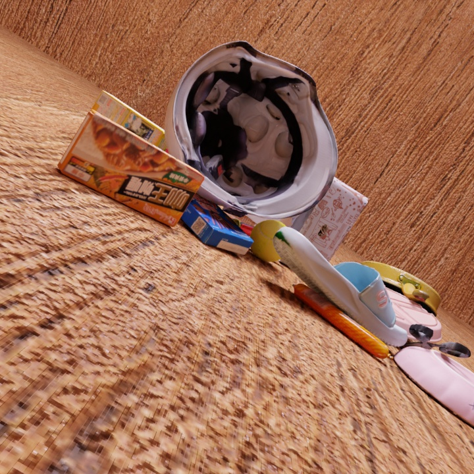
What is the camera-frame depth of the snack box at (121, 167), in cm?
69.5
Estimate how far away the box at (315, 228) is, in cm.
111.7
